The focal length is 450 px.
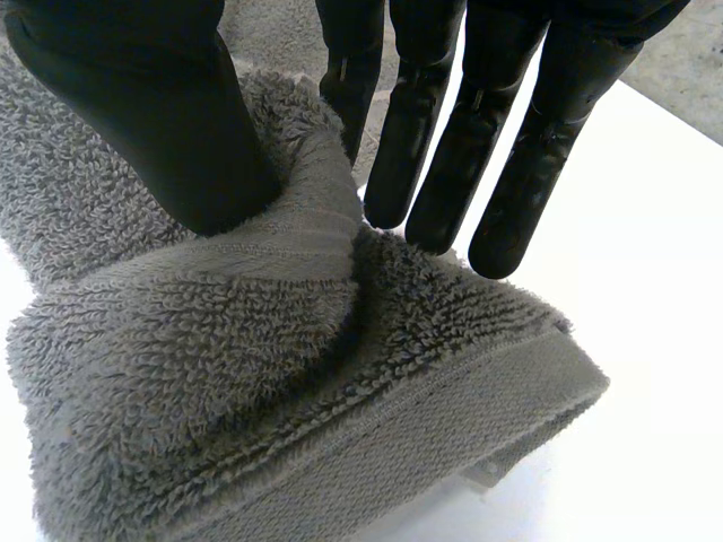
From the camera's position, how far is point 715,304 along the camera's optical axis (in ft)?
1.19

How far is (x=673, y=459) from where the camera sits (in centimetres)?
26.8

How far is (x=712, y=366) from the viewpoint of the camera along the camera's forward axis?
317 mm

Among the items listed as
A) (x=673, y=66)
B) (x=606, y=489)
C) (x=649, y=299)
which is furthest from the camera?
(x=673, y=66)

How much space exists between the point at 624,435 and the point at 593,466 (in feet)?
0.11

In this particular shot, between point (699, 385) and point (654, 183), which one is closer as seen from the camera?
point (699, 385)

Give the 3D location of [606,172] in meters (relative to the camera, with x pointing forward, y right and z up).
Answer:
(0.441, 0.248, 0.095)

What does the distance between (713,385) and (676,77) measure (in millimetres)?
422

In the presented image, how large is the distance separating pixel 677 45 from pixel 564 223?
0.34 m

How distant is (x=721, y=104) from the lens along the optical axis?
526mm

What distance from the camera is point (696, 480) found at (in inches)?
10.38

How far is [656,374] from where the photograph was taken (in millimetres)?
304

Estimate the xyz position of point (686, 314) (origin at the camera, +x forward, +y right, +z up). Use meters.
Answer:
(0.347, 0.259, -0.037)

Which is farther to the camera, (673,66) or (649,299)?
(673,66)

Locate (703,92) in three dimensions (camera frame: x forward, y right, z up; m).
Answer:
(0.532, 0.417, 0.212)

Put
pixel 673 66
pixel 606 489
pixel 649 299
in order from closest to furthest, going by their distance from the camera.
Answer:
pixel 606 489 < pixel 649 299 < pixel 673 66

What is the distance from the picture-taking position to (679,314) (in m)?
0.35

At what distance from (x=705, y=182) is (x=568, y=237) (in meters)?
0.23

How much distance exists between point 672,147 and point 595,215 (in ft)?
0.66

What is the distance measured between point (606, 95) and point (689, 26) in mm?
114

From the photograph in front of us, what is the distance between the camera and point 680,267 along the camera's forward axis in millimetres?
382

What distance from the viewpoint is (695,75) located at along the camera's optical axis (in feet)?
1.74

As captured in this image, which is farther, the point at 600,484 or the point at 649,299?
the point at 649,299
